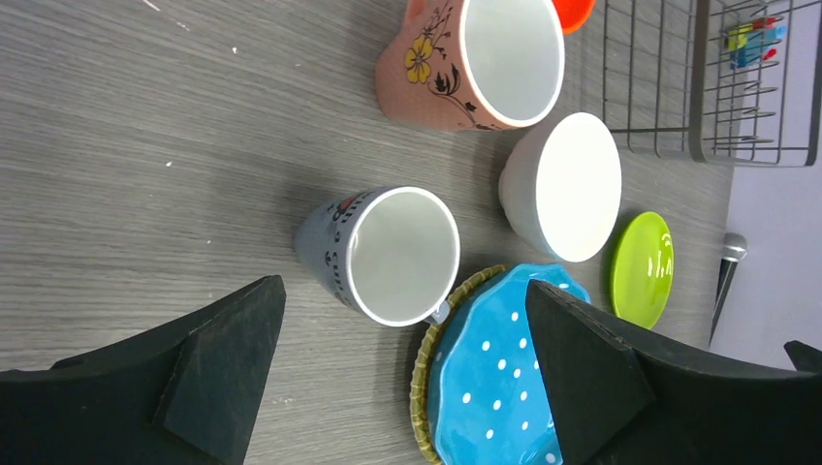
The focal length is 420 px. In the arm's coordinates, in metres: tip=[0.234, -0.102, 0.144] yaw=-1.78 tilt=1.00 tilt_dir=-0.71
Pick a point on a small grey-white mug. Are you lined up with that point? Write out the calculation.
Small grey-white mug: pixel (383, 254)
Spot straight below the gripper: (337, 270)
Offset right in the picture ≈ 0.053 m
Offset up in the picture ≈ 0.001 m
Picture right, in the arm's axes = (cos(yaw), sin(yaw)) = (cos(-1.78), sin(-1.78)) = (-0.208, -0.978)
Picture up, in the arm's axes = (-sin(yaw), cos(yaw)) = (0.978, -0.208)
Move = offset right × picture right + offset up × picture up = 0.053 × (-0.208, -0.978) + 0.001 × (0.978, -0.208) = (-0.010, -0.052) m
Target = tip + move = (0.234, -0.102) + (-0.010, -0.052) = (0.224, -0.154) m
Length of the move = √((-0.010)² + (-0.052)²) = 0.053 m
Lined up (within 0.02 m)? 0.053 ≥ 0.02, so no
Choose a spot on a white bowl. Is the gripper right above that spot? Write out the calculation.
White bowl: pixel (572, 184)
Spot straight below the gripper: (337, 270)
Offset right in the picture ≈ 0.228 m
Offset up in the picture ≈ 0.051 m
Picture right, in the arm's axes = (cos(yaw), sin(yaw)) = (cos(-1.78), sin(-1.78)) = (-0.208, -0.978)
Picture up, in the arm's axes = (-sin(yaw), cos(yaw)) = (0.978, -0.208)
Move = offset right × picture right + offset up × picture up = 0.228 × (-0.208, -0.978) + 0.051 × (0.978, -0.208) = (0.002, -0.234) m
Target = tip + move = (0.234, -0.102) + (0.002, -0.234) = (0.236, -0.336) m
Length of the move = √(0.002² + (-0.234)²) = 0.234 m
Lined up (within 0.02 m)? 0.234 ≥ 0.02, so no
